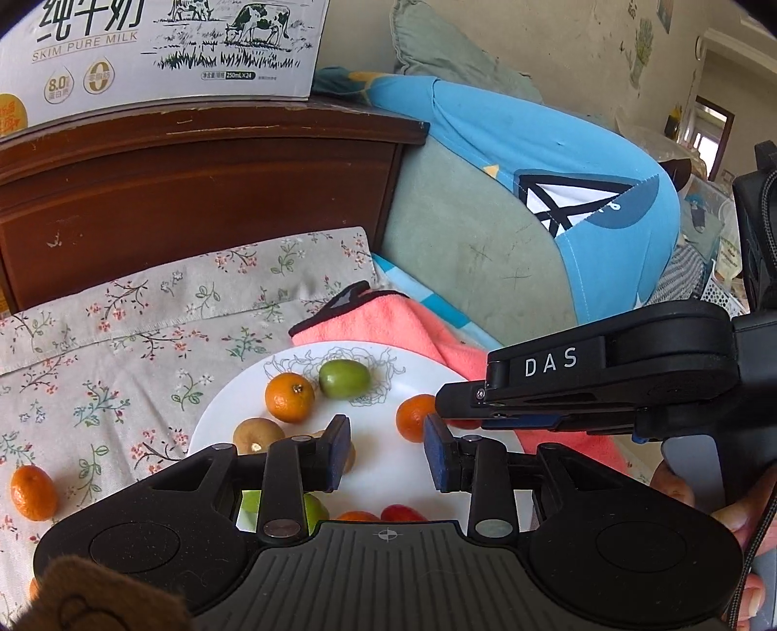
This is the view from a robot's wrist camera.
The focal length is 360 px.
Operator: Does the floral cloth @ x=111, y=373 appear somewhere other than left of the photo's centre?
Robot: no
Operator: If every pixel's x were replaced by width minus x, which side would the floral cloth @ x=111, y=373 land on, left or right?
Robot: right
